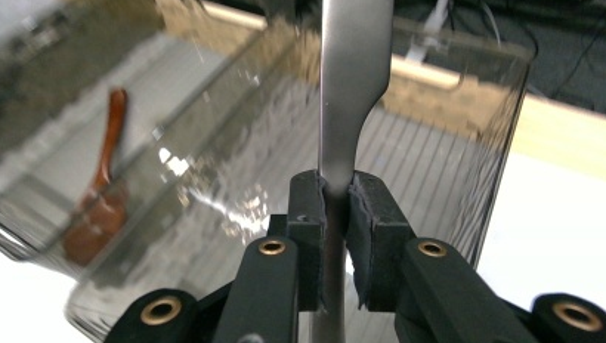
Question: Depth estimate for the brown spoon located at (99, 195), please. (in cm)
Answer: approximately 16.9 cm

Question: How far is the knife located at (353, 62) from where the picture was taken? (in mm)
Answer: approximately 87 mm

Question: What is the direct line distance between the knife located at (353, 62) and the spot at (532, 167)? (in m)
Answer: approximately 0.236 m

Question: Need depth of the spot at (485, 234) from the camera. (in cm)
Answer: approximately 14.5 cm

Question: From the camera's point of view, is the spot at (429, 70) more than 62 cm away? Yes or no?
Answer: no

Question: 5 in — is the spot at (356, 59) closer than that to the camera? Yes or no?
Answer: yes

